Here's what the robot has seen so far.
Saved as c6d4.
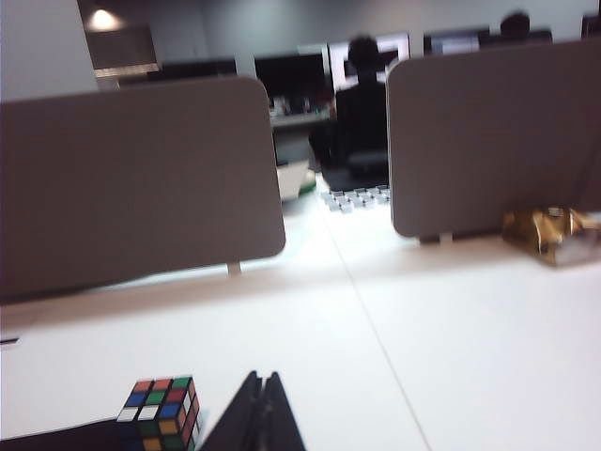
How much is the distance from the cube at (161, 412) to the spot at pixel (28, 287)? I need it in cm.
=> 51.1
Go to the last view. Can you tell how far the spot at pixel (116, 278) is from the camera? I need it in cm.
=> 76.1
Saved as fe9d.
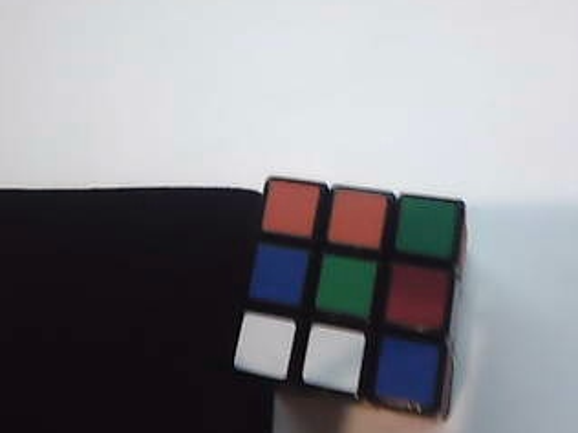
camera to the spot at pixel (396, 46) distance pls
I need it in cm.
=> 31.1
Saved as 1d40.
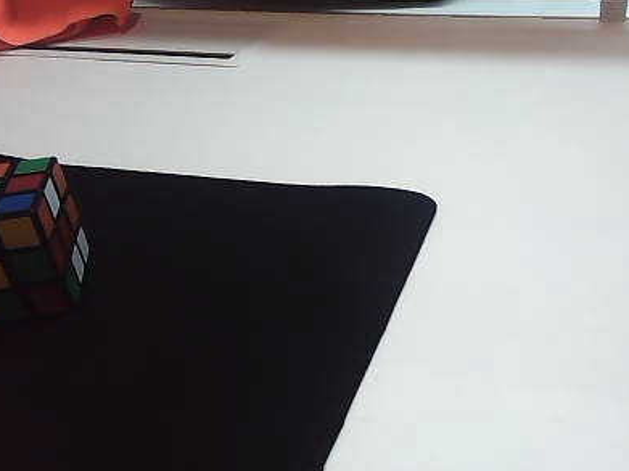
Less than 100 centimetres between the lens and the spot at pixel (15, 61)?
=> yes
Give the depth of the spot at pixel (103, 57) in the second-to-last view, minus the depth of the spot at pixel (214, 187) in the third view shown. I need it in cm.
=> -12.5
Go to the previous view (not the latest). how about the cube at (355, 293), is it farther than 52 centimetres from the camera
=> no
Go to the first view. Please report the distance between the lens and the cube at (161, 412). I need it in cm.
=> 38.7
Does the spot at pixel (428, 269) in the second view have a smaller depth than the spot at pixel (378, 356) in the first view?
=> yes
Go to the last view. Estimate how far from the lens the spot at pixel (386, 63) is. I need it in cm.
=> 61.8
